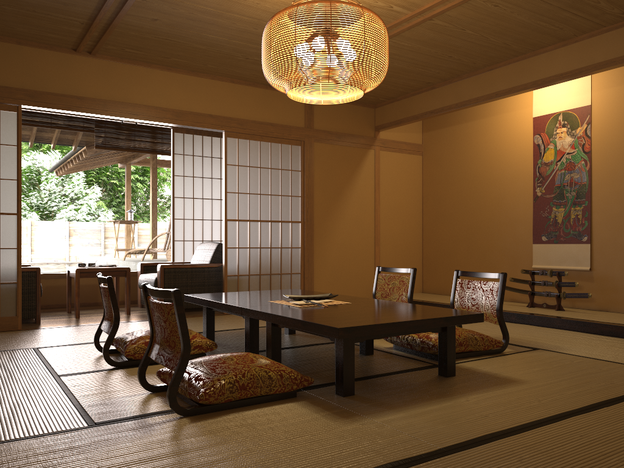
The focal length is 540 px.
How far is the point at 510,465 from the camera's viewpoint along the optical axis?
179cm

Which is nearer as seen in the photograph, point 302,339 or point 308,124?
point 302,339

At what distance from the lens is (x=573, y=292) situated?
548cm

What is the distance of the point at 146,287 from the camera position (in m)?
2.61

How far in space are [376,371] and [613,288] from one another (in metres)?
3.23

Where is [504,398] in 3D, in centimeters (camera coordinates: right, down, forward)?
(91, 73, 257)

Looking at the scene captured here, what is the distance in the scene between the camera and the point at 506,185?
6152 mm

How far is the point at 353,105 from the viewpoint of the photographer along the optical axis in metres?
6.63

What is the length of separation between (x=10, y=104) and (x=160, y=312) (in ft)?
10.8

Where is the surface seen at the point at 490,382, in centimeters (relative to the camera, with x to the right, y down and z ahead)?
(94, 73, 286)

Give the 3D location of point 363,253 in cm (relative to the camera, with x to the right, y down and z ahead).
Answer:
(64, 11, 671)

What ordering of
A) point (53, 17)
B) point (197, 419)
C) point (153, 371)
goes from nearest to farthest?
point (197, 419) → point (153, 371) → point (53, 17)

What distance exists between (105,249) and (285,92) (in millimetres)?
10119

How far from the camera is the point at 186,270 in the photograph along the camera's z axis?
5.83 m

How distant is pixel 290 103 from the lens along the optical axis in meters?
6.14

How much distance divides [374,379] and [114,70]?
153 inches

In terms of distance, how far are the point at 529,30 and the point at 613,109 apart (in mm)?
1378

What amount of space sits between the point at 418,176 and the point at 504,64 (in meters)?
2.23

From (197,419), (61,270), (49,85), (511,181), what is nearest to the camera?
(197,419)

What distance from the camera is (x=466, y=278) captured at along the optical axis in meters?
6.64

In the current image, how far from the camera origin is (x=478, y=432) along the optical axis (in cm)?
210

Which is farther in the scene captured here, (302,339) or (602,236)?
(602,236)
